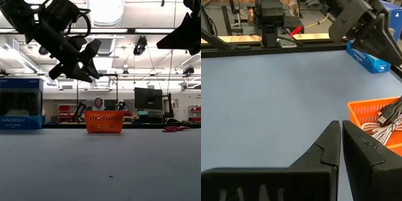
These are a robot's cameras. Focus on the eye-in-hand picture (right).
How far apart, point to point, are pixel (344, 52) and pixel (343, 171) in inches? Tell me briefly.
Around 18.4 inches.
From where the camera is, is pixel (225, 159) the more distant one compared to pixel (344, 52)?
No
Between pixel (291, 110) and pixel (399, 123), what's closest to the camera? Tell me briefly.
Closer: pixel (399, 123)
